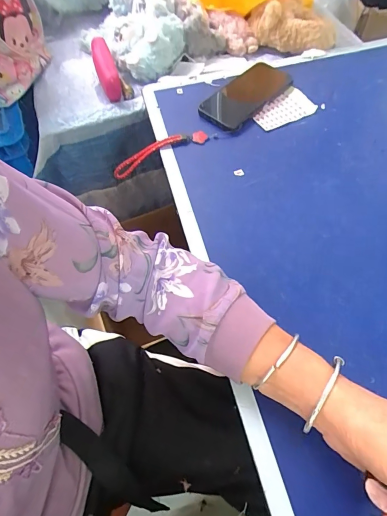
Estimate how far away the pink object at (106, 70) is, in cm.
61.5
